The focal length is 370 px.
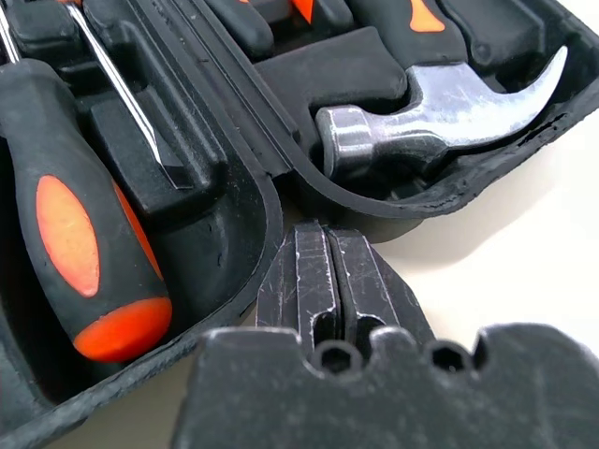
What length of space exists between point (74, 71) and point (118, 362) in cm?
9.4

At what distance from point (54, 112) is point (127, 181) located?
25 millimetres

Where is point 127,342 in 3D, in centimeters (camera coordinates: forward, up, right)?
(8.3, -2.7, -3.8)

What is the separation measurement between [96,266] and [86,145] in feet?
0.114

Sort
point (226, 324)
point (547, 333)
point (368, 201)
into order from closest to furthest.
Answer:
1. point (547, 333)
2. point (226, 324)
3. point (368, 201)

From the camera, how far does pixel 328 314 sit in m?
0.061

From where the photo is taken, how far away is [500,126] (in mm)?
120

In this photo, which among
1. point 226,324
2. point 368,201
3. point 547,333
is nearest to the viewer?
point 547,333

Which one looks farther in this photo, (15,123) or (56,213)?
(15,123)

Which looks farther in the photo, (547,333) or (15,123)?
(15,123)

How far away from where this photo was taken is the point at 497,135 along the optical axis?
0.119 metres

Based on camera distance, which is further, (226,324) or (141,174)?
(141,174)

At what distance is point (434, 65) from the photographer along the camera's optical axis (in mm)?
138

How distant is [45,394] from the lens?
0.251 feet

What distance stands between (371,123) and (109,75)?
0.283 ft

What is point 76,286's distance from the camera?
0.081 metres

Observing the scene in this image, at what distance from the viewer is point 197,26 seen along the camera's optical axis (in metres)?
0.124

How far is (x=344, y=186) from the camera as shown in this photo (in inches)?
4.43

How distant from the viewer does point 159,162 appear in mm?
108

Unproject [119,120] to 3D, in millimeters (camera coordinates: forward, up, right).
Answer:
(112, 32, -54)

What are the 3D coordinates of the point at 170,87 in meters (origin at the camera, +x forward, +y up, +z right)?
(0.114, 0.042, -0.039)

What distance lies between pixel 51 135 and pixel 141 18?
0.181 ft

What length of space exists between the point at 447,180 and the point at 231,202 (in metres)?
0.066
